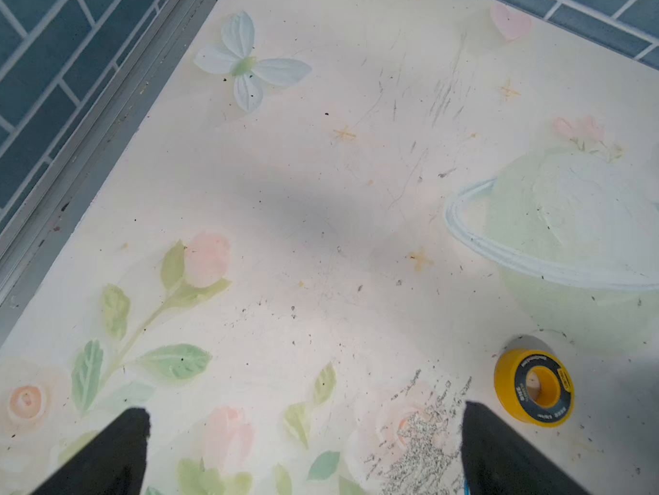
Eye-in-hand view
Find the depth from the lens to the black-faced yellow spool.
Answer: ~27 cm.
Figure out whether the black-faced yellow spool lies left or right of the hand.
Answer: Right.
